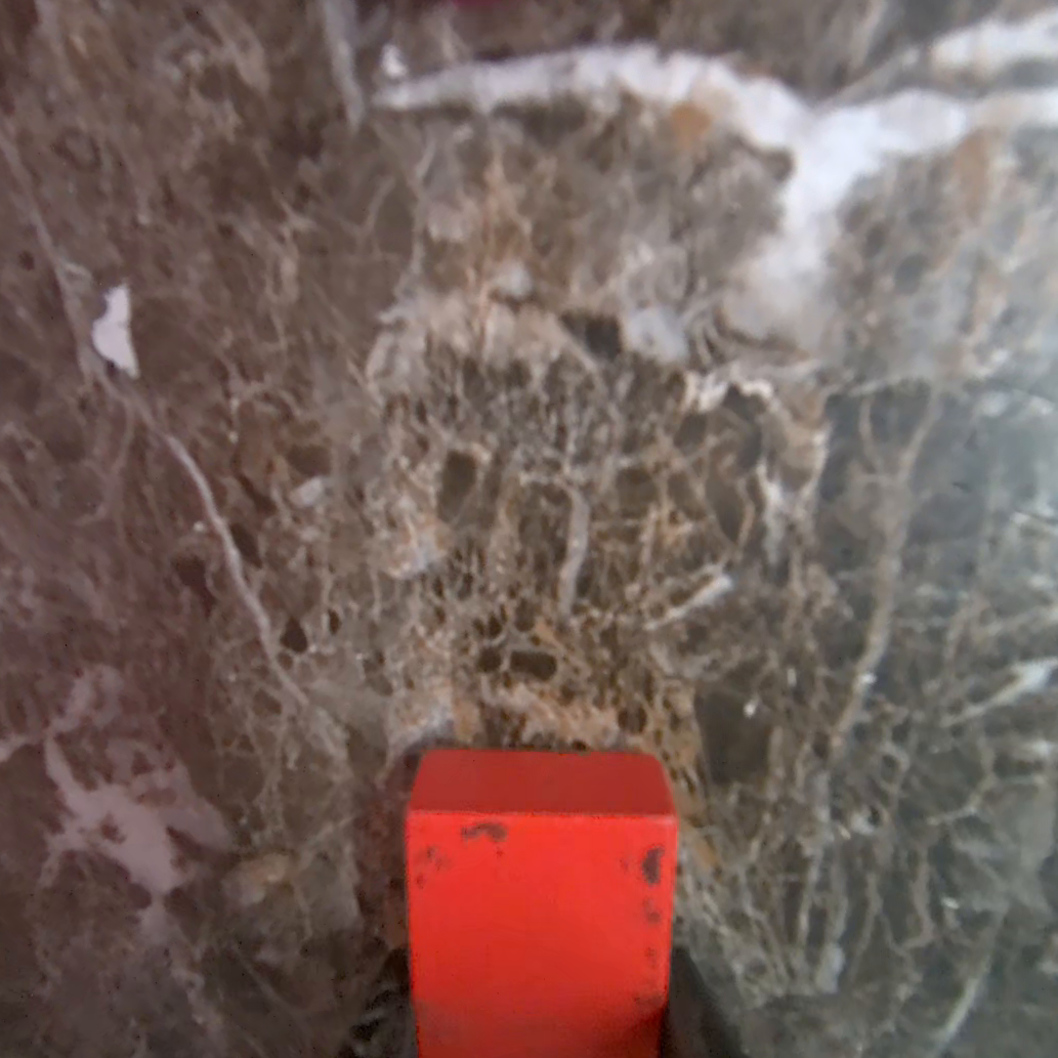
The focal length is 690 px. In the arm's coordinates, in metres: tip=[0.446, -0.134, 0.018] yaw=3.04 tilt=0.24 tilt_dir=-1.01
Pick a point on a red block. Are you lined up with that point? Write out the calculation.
Red block: at (540, 933)
Going straight down, the gripper lands at: (541, 983)
Error right in the image ≈ 0.002 m
Error up in the image ≈ 0.018 m
Image right, in the arm's axes = (cos(yaw), sin(yaw)) = (cos(3.04), sin(3.04)) = (-0.995, 0.101)
Image up, in the arm's axes = (-sin(yaw), cos(yaw)) = (-0.101, -0.995)
Move = error right × image right + error up × image up = 0.002 × (-0.995, 0.101) + 0.018 × (-0.101, -0.995) = (-0.004, -0.018) m
New position = tip + move = (0.446, -0.134) + (-0.004, -0.018) = (0.442, -0.152) m
Length of the move = √((-0.004)² + (-0.018)²) = 0.018 m
Lined up (within 0.02 m)? 0.018 < 0.02, so yes
